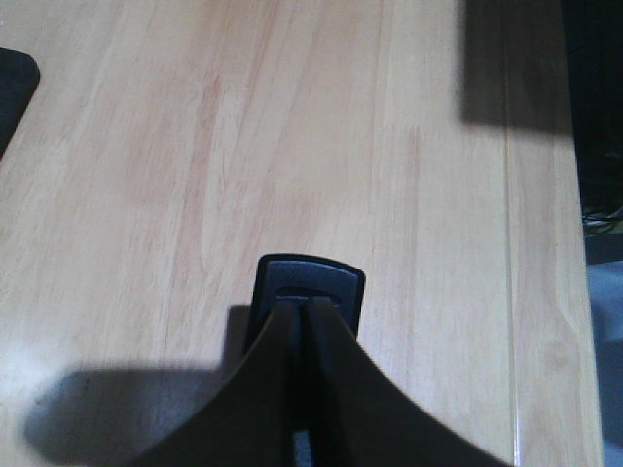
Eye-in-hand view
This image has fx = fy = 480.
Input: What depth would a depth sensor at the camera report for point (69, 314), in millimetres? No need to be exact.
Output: 218 millimetres.
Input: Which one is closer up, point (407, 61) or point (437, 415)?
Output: Point (437, 415).
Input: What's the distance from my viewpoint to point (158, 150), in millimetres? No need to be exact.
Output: 251 millimetres.
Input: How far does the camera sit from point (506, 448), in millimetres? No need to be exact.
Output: 206 millimetres.
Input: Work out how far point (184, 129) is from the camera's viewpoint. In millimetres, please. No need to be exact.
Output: 256 millimetres.
